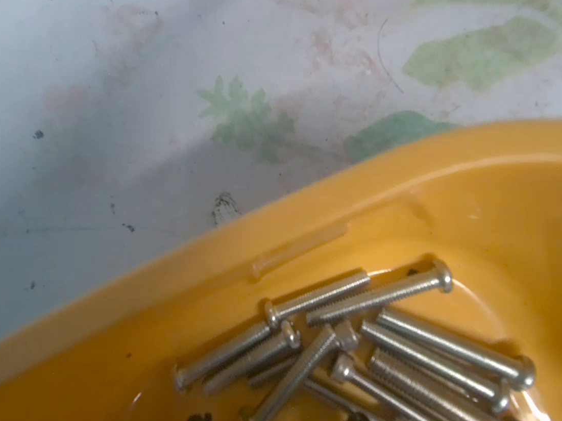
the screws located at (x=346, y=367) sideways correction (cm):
2.0 to the right
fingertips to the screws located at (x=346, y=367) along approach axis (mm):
8
